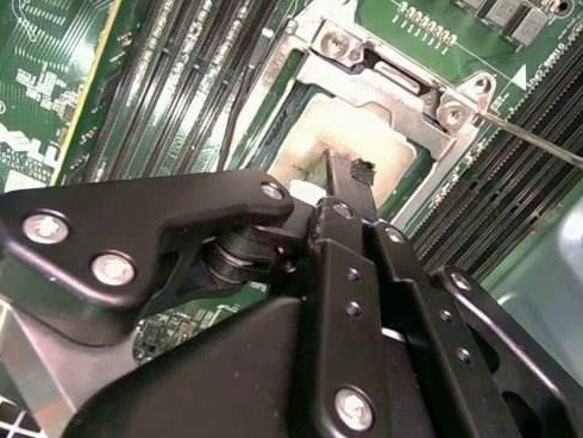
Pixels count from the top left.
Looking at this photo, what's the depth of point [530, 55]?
0.149 m

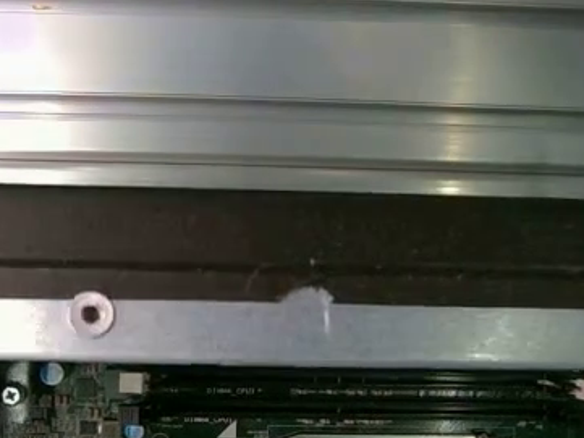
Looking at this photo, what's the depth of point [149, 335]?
0.066 m

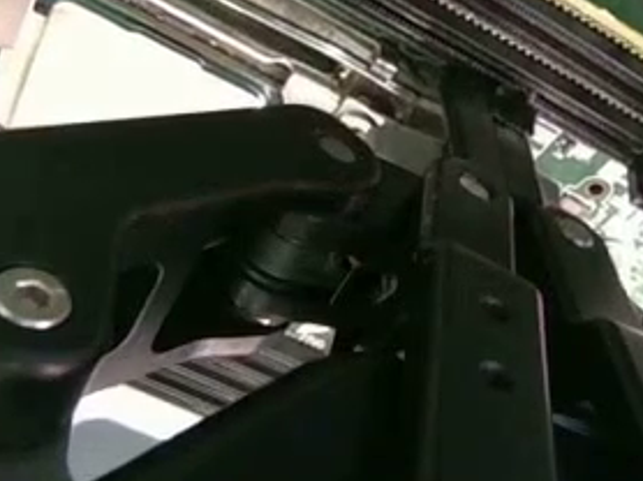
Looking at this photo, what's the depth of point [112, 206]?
0.087 m

